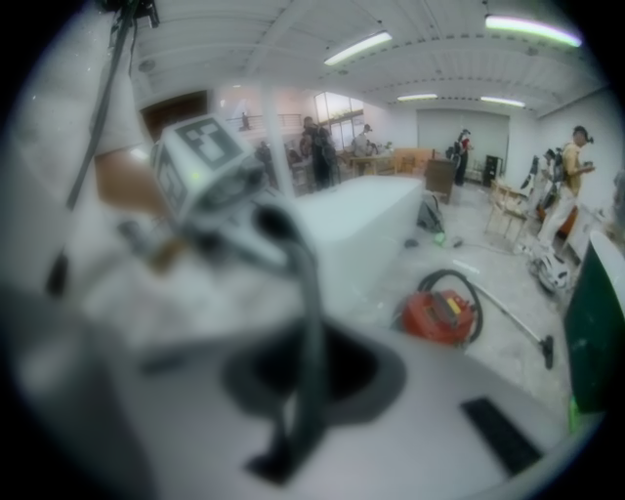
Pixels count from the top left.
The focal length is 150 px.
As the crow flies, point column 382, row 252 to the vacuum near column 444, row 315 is 61 centimeters.
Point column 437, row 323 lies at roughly 34 centimeters from the camera.
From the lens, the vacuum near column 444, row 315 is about 34 centimeters away.
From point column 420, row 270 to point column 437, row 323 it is 86 centimeters.
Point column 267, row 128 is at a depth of 234 centimeters.
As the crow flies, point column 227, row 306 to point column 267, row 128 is 311 centimeters.
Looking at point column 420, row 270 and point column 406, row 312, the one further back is point column 420, row 270.
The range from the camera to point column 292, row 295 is 107 centimeters.
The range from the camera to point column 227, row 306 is 104 centimeters.
